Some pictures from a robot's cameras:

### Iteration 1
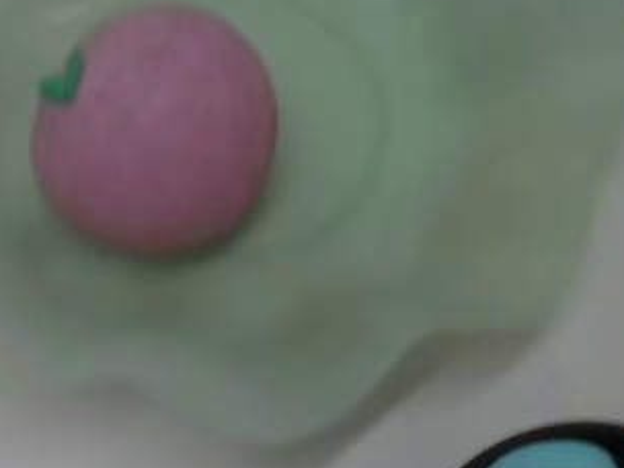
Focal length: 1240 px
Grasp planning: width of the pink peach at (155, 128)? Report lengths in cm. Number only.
6.2

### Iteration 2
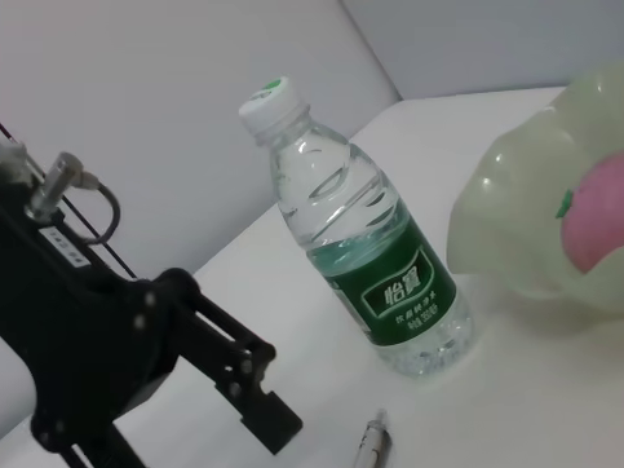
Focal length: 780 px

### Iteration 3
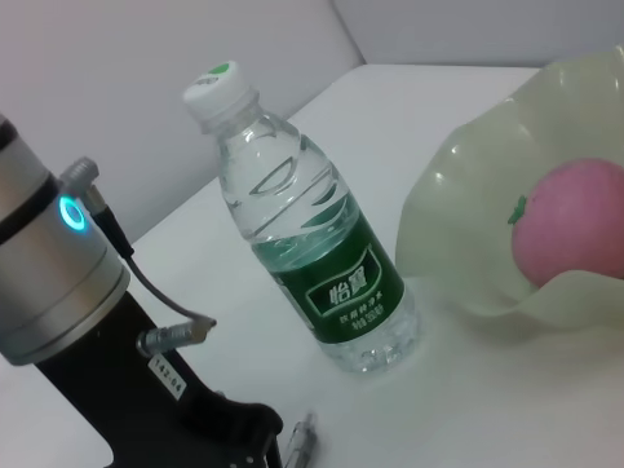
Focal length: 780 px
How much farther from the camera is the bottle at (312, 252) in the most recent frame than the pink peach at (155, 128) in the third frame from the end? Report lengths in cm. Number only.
7.9
